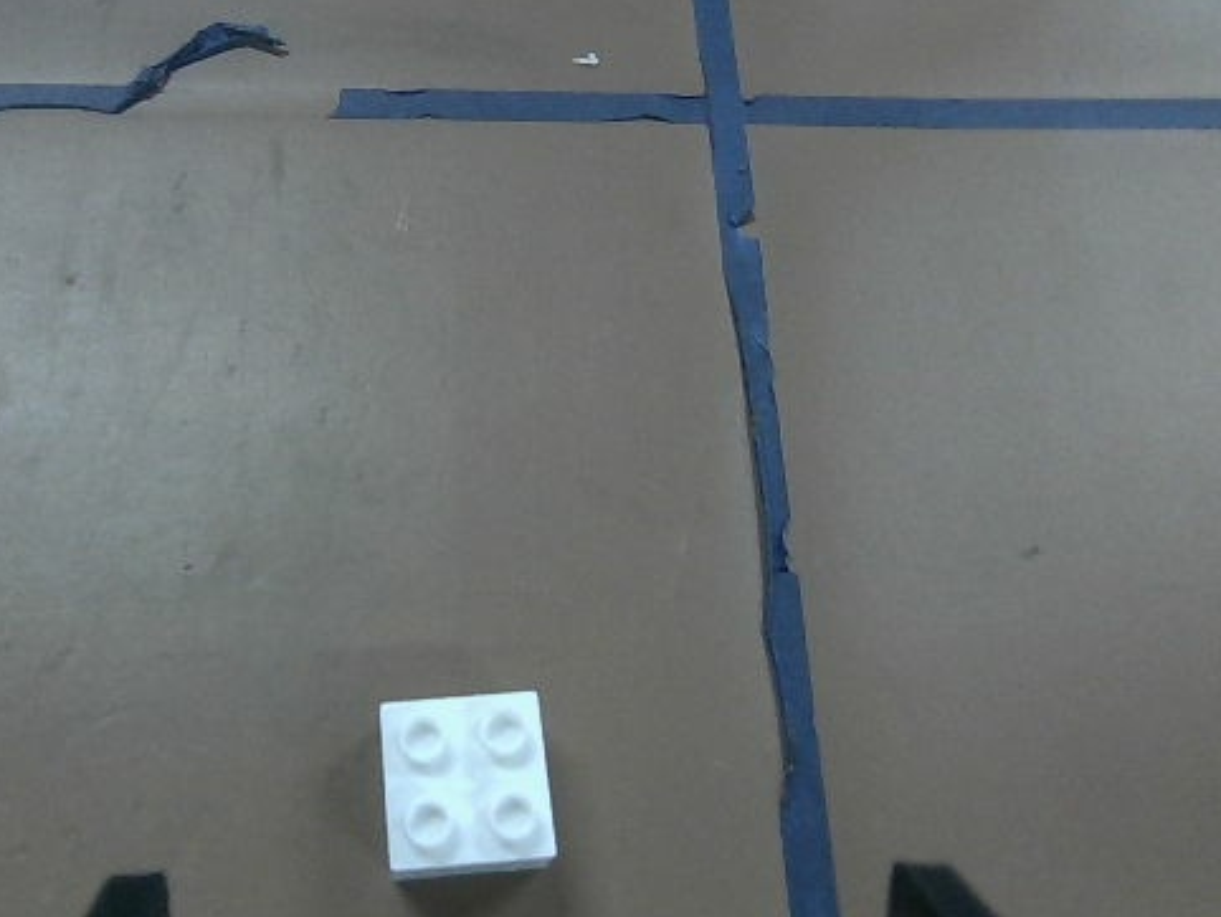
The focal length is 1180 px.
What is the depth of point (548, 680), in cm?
25.6
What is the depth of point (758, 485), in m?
0.275
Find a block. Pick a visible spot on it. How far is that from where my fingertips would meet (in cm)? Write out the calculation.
Where the fingertips would meet: pixel (522, 898), depth ≈ 16.0 cm
Block: pixel (462, 758), depth ≈ 22.8 cm
Forward = object depth - fingertip depth = 22.8 - 16.0 = 6.8 cm
Right of the fingertips ≈ -0.7 cm
Down from the fingertips ≈ -0.3 cm
Straight-line distance = √(forward² + right² + down²) = √(6.8² + (-0.7)² + (-0.3)²) = 6.8 cm
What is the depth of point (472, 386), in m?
0.284
